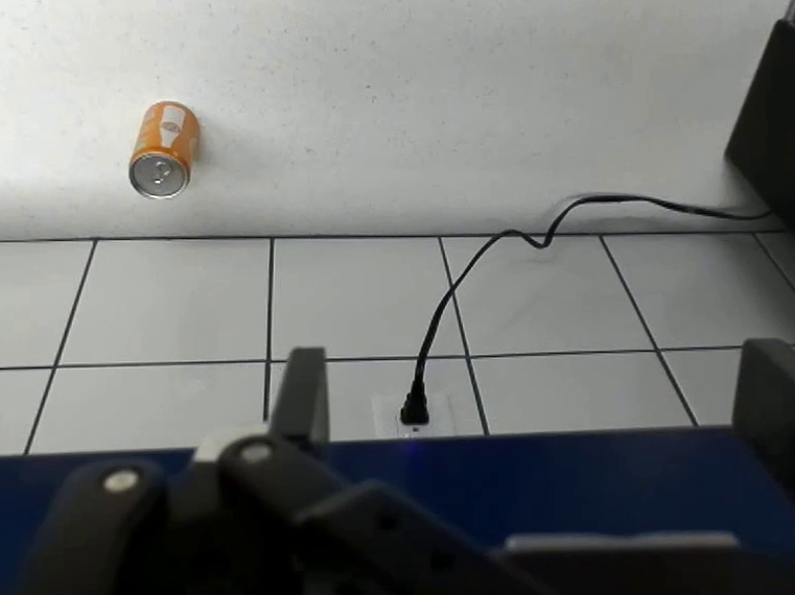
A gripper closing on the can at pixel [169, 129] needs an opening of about 5.3 centimetres.
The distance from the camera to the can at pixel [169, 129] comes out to 74.5 centimetres.
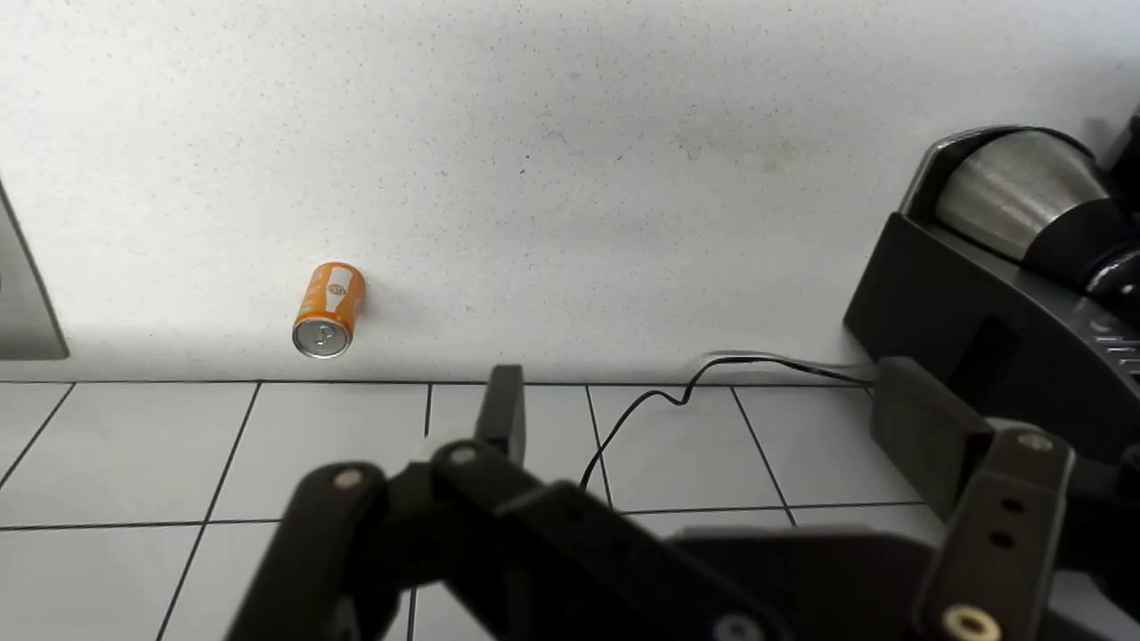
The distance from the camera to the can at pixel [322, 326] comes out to 63.4 centimetres.
